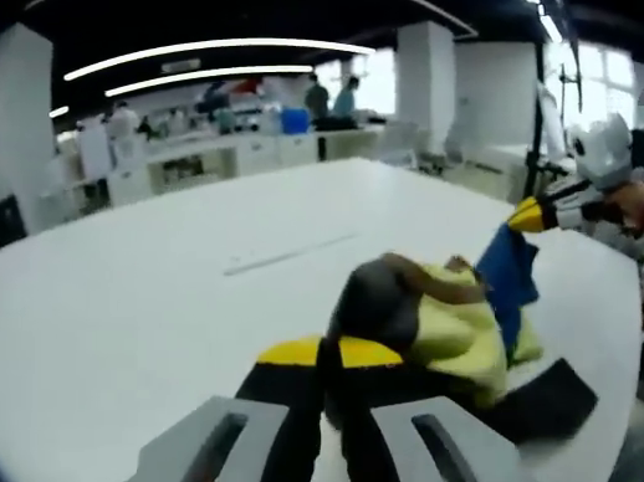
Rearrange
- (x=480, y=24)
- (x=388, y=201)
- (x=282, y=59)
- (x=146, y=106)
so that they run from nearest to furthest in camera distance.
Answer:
(x=388, y=201), (x=480, y=24), (x=146, y=106), (x=282, y=59)

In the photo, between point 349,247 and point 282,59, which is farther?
point 282,59

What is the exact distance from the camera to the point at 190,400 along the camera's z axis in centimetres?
20.4

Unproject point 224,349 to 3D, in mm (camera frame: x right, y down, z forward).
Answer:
(-110, 125, 268)

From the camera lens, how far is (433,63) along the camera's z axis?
126.22 inches

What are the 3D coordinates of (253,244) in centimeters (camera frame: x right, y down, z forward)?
(-13.0, 0.7, 48.6)

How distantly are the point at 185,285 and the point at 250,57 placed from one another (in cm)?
639.2

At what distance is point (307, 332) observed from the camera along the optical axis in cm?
29.4

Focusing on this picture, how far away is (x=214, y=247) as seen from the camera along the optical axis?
1.567ft

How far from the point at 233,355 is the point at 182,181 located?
4.34m

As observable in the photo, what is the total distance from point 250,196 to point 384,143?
202.8 centimetres

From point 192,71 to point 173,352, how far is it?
6378mm

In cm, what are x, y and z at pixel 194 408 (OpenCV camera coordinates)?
(-12.3, 16.4, 19.7)

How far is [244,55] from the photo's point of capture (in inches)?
187.52

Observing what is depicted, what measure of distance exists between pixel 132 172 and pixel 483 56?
214.25 inches

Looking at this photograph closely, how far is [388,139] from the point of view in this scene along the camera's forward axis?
2401mm

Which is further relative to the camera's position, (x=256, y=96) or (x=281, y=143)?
(x=256, y=96)

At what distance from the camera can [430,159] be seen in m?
3.17

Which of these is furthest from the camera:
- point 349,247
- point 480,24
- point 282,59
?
point 282,59

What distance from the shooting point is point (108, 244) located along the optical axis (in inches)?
19.61

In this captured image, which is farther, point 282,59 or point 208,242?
point 282,59

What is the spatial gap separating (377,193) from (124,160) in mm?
2003

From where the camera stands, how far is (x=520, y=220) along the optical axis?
248 mm
